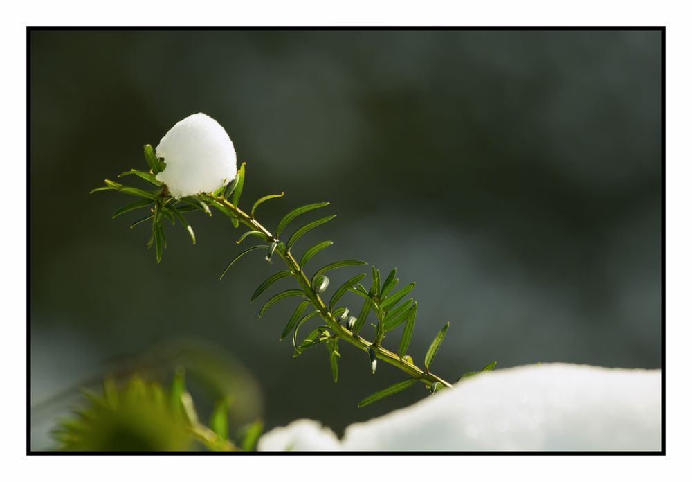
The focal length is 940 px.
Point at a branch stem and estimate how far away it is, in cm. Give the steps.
Location: (324, 310)
Endpoints: (212, 198), (451, 385)
Size in the image = √((451 − 212)² + (385 − 198)²) = 303 px
True size ≈ 11.0 cm
Distance from the camera = focal length × true size / size in the image = 940 × 11.0 / 303 = 34.1 cm
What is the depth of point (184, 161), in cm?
34.1
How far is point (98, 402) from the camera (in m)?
0.274
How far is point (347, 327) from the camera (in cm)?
34.4
